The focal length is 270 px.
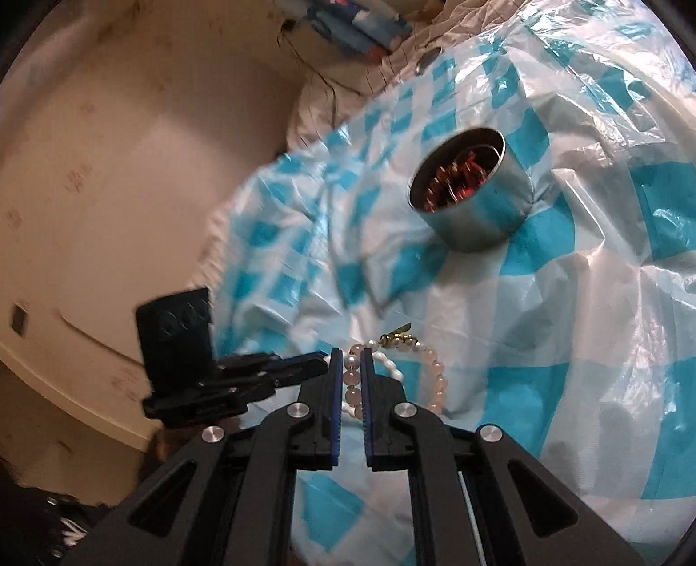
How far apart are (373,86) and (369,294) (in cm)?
70.9

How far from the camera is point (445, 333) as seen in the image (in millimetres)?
172

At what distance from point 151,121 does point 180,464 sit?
1169mm

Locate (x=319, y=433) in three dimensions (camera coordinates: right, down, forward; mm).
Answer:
(-8, 43, 70)

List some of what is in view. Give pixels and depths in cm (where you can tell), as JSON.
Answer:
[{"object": "beige wall", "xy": [128, 171]}, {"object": "dark cable", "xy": [327, 81]}, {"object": "crinkled sheet", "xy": [573, 304], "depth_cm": 9.6}, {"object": "pink bead bracelet", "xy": [439, 380]}, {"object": "white bracelet", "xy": [390, 369]}, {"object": "round metal tin", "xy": [473, 193], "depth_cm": 15.3}]

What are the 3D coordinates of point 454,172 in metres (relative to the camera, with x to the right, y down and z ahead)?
(0.090, -0.094, 0.206)

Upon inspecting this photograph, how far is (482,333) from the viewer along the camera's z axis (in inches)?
5.76

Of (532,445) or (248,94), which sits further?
(248,94)

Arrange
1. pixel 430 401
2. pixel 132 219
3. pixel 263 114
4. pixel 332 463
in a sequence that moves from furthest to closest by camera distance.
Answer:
pixel 263 114, pixel 132 219, pixel 430 401, pixel 332 463

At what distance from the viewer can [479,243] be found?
0.597ft

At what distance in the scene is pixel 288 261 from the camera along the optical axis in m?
0.48

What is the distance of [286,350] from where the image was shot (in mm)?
344

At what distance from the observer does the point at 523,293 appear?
127 mm

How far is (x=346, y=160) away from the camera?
57.8 cm

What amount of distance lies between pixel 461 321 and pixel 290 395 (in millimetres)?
227

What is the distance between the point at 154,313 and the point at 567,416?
26.2 cm

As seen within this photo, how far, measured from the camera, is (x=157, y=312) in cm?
17.4

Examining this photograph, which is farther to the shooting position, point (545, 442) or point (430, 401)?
point (430, 401)
